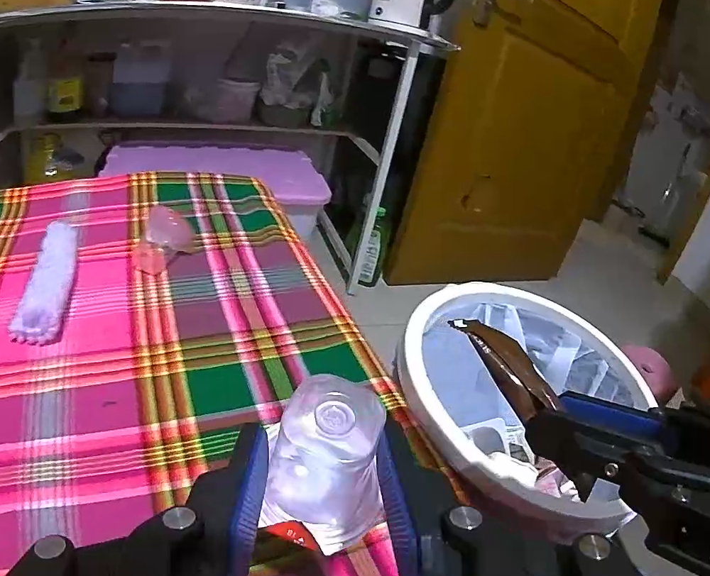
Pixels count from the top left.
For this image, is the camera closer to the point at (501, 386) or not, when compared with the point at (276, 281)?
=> yes
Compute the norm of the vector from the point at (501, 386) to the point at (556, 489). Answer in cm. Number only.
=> 24.6
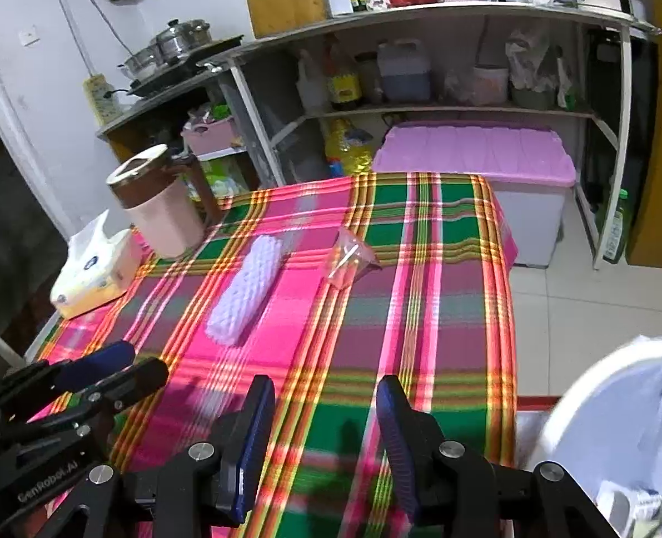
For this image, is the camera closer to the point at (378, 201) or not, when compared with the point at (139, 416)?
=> no
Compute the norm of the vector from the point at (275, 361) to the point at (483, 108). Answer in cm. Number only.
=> 97.3
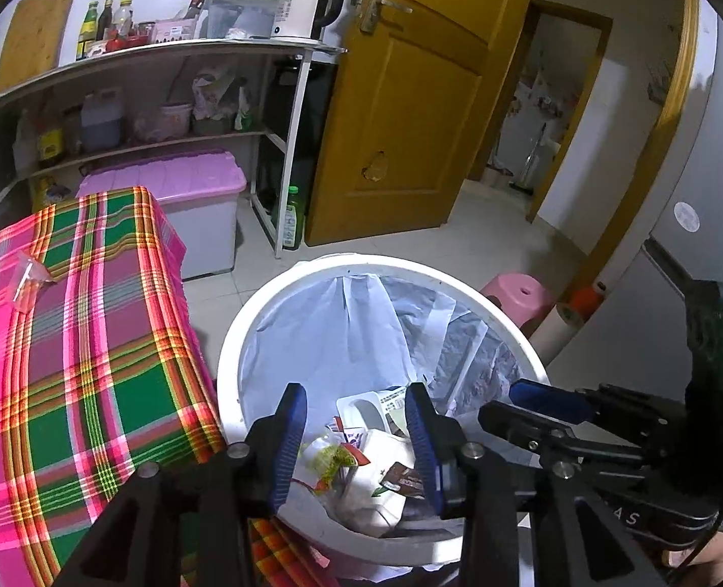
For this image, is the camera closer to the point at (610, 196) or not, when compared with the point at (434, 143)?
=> no
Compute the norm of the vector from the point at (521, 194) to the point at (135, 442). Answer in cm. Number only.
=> 345.2
